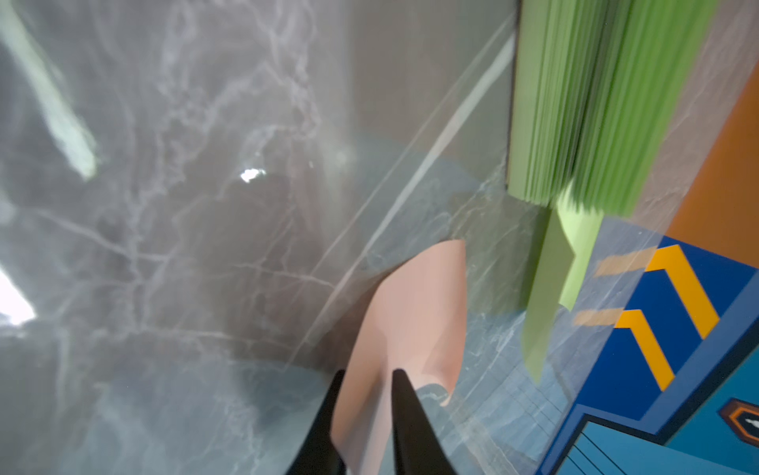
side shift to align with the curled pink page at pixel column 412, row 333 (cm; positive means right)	1.6
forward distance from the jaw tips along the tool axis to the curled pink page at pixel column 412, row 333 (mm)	16
